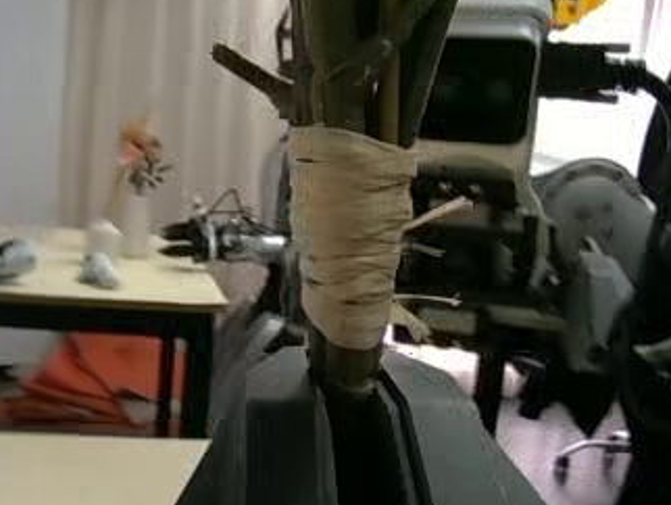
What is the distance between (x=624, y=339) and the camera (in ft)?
0.929

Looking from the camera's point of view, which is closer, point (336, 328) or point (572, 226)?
point (336, 328)

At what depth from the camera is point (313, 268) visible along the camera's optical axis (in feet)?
0.269

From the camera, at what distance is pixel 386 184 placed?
0.080 metres

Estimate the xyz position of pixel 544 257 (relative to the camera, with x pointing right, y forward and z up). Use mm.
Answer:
(72, 290, -2)

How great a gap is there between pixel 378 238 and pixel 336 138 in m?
0.011

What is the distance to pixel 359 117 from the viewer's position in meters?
0.080

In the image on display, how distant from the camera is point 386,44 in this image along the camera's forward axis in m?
0.077

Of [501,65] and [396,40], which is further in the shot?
[501,65]

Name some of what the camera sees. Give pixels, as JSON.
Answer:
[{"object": "tan tie", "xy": [351, 236]}]

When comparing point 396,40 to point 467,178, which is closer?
point 396,40

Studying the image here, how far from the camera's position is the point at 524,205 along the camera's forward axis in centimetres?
28.2

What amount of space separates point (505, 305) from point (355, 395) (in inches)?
8.66

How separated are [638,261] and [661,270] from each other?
0.030m

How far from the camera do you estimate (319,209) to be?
80mm

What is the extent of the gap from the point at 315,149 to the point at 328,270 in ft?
0.039

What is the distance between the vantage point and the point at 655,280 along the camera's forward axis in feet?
1.212

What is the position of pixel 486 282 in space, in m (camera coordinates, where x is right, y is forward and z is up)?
(0.053, 0.298, -0.011)
